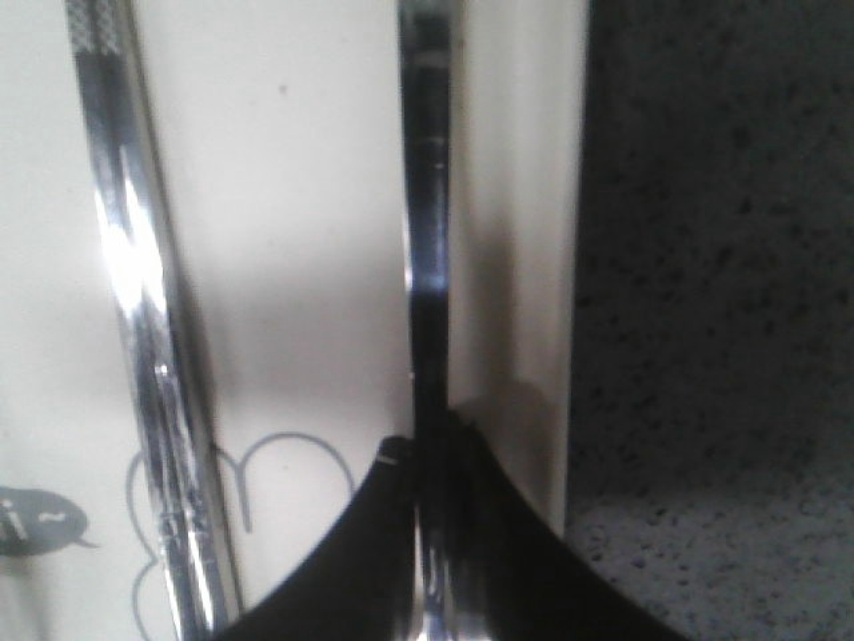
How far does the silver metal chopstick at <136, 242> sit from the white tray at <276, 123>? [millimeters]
33mm

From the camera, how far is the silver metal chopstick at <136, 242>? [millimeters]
115mm

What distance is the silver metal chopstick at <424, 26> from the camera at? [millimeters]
99mm

